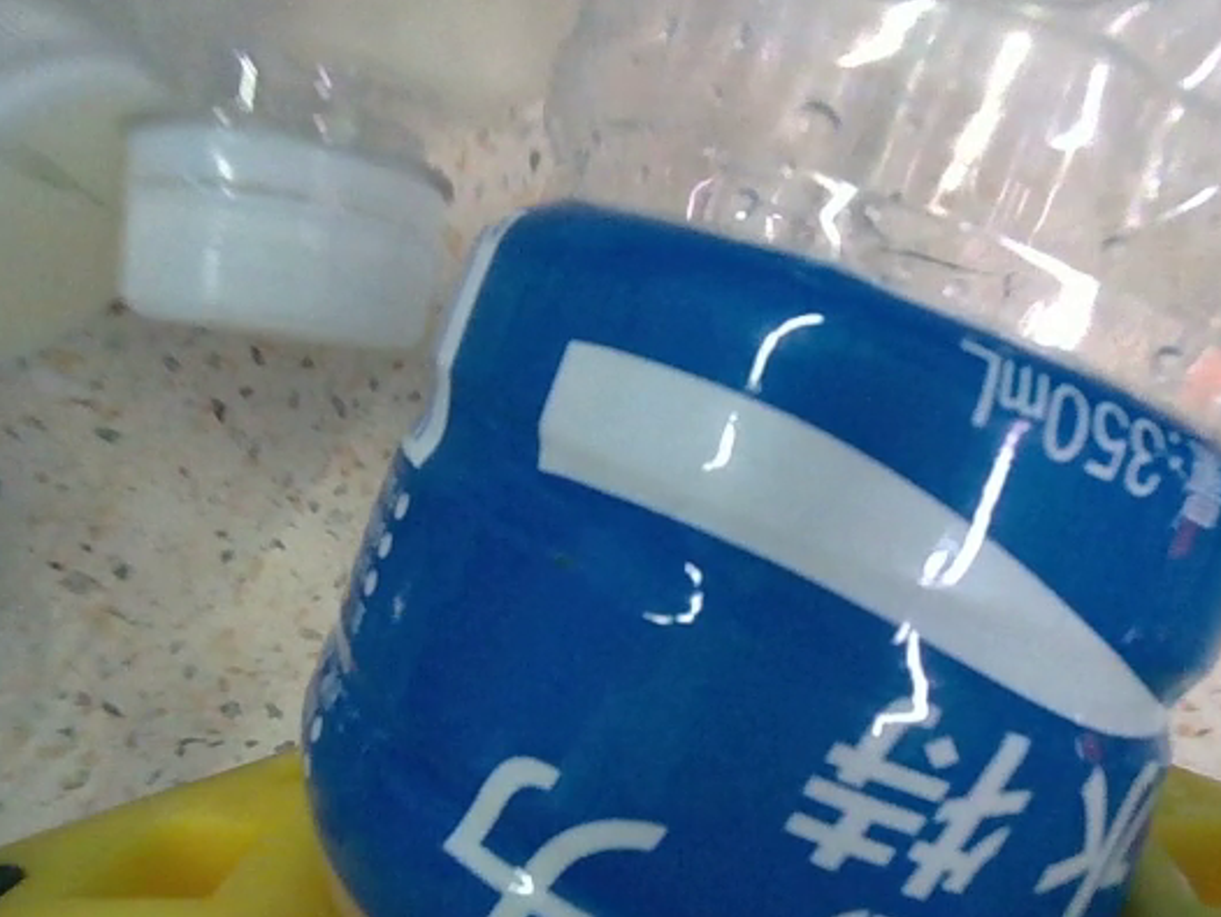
Which would be the incorrect pick if the instruction was 'take the one on the left in this view', the white cap @ 275,233 or the blue-capped bottle @ 811,551?
1) the blue-capped bottle
2) the white cap
Answer: 1
Applying a synthetic depth-of-field filter focused right near the lens, which would lose less detail, the blue-capped bottle @ 811,551 or the white cap @ 275,233?
1) the blue-capped bottle
2) the white cap
Answer: 1
Is there more horizontal room between the blue-capped bottle @ 811,551 and the left edge of the photo than between it and the right edge?
1) yes
2) no
Answer: 1
If this photo were flipped upside down, would the blue-capped bottle @ 811,551 appear above the white cap @ 275,233?
1) no
2) yes
Answer: 2
